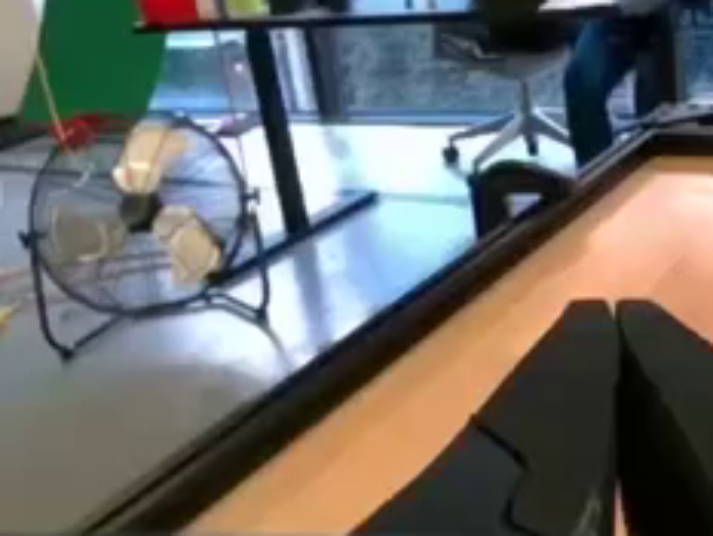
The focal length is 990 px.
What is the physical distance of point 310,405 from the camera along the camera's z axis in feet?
1.678

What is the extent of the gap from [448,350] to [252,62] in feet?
7.185

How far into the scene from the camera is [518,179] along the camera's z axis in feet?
2.314

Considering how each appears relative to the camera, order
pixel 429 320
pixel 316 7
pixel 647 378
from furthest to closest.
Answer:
pixel 316 7 → pixel 429 320 → pixel 647 378

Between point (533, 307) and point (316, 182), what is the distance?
2.827 metres

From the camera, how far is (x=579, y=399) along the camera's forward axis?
0.078m

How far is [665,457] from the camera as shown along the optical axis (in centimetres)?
7.7

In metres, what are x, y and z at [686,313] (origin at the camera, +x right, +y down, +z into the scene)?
(0.185, 0.026, 0.537)

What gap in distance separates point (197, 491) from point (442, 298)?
19.1 cm

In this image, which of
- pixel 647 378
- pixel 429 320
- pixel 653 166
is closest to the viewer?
pixel 647 378

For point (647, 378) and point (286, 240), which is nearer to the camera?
point (647, 378)

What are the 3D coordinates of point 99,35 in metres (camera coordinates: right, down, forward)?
(-0.762, -0.709, 3.106)

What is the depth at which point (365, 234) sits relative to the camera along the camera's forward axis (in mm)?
2921

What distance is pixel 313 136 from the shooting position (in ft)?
13.049

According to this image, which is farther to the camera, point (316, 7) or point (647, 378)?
point (316, 7)

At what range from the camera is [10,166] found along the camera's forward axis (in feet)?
13.951

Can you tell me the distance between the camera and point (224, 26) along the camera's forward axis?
2.293 metres

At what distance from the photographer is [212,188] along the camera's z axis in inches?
99.97

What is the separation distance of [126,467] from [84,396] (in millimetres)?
353

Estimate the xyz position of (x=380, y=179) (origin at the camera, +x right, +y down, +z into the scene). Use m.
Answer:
(0.091, -0.296, 3.297)

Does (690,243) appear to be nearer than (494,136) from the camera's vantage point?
Yes

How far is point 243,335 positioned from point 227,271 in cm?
19.8

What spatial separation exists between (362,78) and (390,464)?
11.314 feet
